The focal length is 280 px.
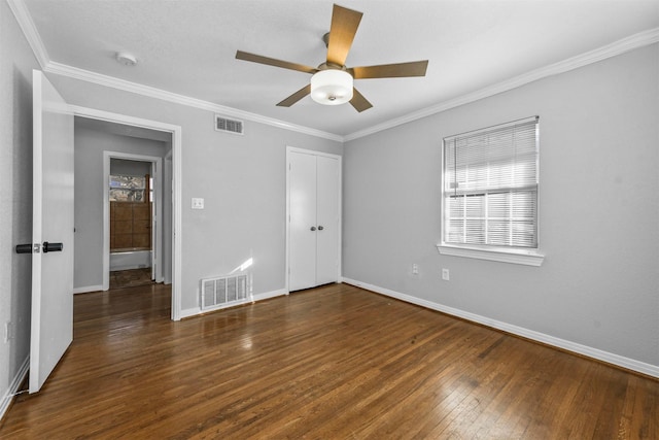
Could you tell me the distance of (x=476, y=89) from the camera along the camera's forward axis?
9.86 feet

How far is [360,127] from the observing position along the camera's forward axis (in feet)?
14.2

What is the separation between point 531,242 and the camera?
2734 mm

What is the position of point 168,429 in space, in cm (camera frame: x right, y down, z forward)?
(-90, 117, 156)

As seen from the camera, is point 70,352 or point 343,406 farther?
point 70,352

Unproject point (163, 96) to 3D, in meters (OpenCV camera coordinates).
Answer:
(-1.85, -1.37, 3.11)

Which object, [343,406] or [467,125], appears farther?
[467,125]

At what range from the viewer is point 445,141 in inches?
135

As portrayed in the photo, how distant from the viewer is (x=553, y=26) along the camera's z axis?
6.56 feet

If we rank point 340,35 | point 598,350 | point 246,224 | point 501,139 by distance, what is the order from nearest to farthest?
point 340,35
point 598,350
point 501,139
point 246,224

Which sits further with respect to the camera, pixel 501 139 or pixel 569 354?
pixel 501 139

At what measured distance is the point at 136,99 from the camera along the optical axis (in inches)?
117

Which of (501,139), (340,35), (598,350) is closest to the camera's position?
(340,35)

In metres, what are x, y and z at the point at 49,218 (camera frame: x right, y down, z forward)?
(-1.98, -0.01, 1.99)

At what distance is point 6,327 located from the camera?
172 centimetres

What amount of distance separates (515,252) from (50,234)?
3923 millimetres

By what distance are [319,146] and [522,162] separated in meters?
2.82

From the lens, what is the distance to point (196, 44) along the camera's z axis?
2.24m

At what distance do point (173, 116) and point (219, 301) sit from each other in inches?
89.2

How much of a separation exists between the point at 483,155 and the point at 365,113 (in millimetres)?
1546

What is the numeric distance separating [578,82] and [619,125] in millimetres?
502

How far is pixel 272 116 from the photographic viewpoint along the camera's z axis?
3889mm

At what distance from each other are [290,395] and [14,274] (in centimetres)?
198
